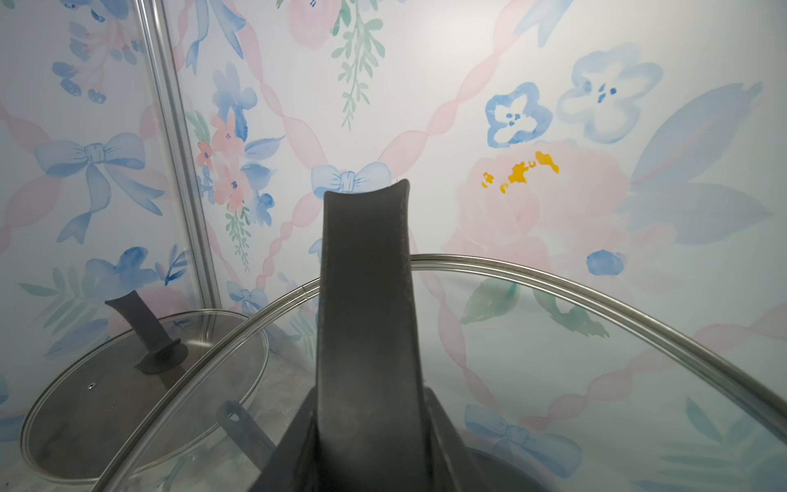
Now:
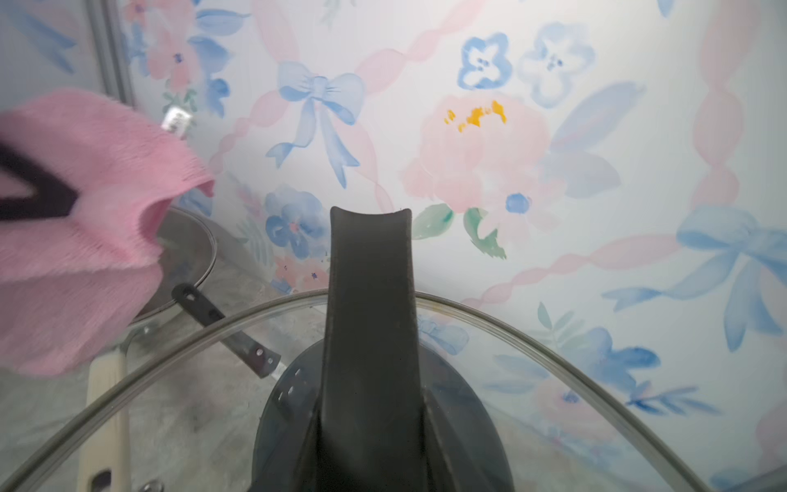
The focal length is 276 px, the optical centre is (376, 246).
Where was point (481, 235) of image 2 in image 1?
[563, 309]
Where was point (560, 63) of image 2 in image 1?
[613, 91]
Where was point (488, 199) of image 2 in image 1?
[560, 263]
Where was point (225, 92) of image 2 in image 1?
[271, 203]
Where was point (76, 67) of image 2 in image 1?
[163, 209]
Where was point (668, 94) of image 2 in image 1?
out of view
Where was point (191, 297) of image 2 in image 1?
[234, 417]
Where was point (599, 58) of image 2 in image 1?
[671, 70]
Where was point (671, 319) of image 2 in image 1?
out of view
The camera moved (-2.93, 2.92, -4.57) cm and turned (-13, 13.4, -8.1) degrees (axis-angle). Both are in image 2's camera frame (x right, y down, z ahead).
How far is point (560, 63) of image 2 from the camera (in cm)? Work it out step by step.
In image 1: (613, 91)
Lens distortion: small, but non-square pixels can throw off triangulation
Depth ≈ 31.0 cm
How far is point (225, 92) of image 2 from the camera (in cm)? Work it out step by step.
In image 1: (271, 203)
Lens distortion: small, but non-square pixels can throw off triangulation
Depth ≈ 47.5 cm
